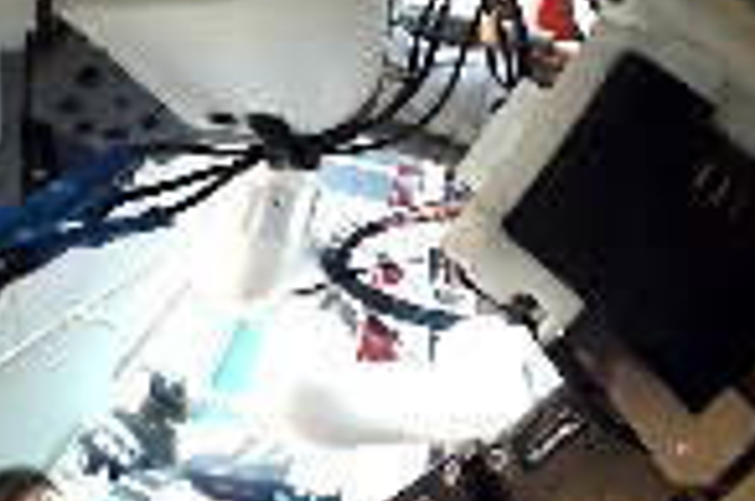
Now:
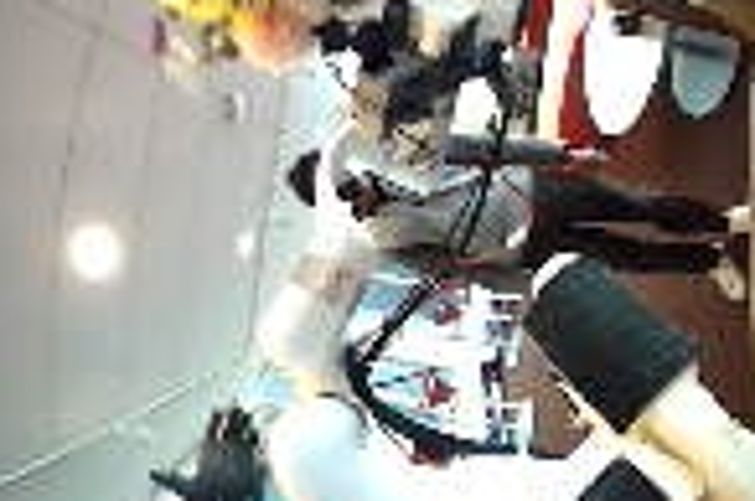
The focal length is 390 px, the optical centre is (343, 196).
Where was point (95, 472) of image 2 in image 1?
[62, 358]
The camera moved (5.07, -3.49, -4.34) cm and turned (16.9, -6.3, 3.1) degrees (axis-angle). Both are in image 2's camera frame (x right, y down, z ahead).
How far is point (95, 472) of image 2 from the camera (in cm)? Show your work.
Match in image 1: (62, 358)
Lens distortion: too large to triangulate
Depth by eye: about 190.6 cm
